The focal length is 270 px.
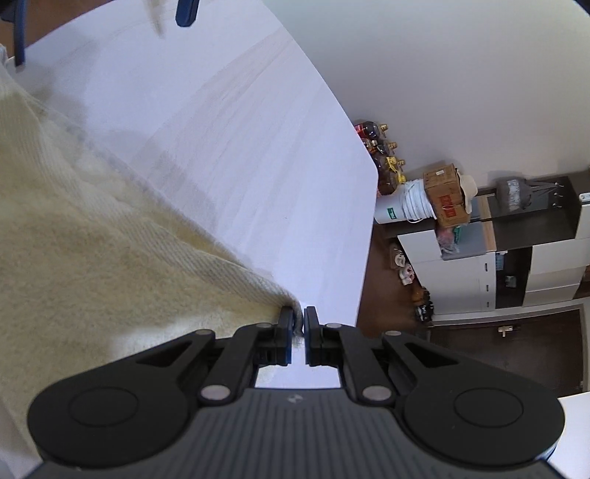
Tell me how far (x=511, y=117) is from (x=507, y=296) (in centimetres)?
205.9

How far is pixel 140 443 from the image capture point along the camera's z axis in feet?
0.119

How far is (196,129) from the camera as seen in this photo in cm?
12.8

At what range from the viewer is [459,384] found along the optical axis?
5.2 centimetres

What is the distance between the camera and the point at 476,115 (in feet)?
4.233

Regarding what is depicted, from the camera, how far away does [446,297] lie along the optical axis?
249.6cm

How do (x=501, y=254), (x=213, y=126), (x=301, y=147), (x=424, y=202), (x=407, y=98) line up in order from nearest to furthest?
(x=213, y=126), (x=301, y=147), (x=407, y=98), (x=424, y=202), (x=501, y=254)

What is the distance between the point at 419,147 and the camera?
1.644 m

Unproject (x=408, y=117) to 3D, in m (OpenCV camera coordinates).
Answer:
(0.712, -0.833, 1.491)

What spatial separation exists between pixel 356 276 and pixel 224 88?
18.9 cm

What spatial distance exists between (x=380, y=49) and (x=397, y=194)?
38.15 inches

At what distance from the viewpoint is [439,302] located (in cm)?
261.2

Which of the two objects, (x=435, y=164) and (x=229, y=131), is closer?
(x=229, y=131)

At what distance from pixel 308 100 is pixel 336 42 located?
1.462 m

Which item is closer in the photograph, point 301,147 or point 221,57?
point 221,57

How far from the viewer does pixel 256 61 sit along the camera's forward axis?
0.172 meters

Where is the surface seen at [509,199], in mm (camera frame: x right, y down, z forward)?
(1594, -373, 1571)
